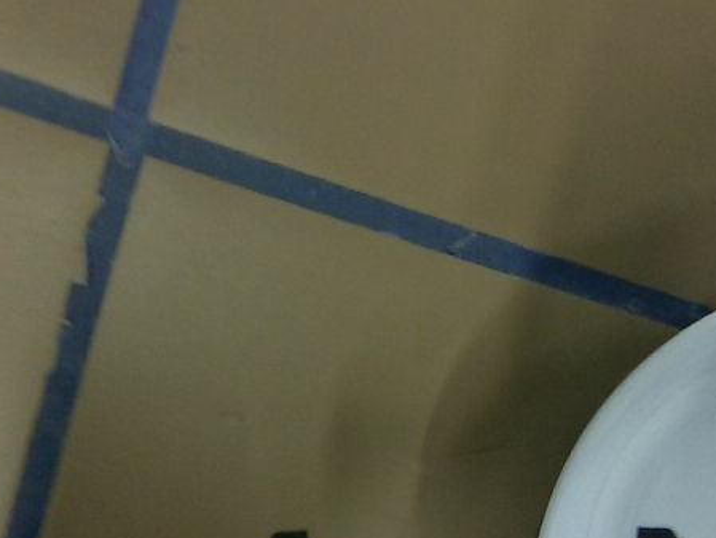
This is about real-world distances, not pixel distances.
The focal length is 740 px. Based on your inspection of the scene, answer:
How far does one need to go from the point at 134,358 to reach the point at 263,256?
53 millimetres

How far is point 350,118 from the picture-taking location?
25.0 centimetres

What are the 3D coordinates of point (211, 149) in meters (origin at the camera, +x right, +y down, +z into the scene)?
(-0.047, -0.039, 0.246)

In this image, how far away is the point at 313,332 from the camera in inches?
9.91

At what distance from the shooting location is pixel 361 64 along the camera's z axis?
0.816 ft

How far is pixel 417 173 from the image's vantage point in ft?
0.828

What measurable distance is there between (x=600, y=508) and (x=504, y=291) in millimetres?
83

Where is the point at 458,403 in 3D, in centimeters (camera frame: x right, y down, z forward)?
(3.5, 4.7, 25.6)

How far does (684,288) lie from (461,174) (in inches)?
3.63

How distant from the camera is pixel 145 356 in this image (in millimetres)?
246

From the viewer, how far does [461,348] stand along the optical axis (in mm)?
256

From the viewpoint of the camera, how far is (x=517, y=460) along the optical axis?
0.258m

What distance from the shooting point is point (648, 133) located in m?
0.256

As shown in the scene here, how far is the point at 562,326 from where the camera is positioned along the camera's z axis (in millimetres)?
257

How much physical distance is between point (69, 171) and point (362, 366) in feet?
0.374

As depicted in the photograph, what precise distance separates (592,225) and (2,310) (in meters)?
0.199

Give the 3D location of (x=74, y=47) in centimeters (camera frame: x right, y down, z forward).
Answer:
(-9.0, -7.0, 24.5)

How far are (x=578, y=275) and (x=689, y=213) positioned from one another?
4.8 centimetres
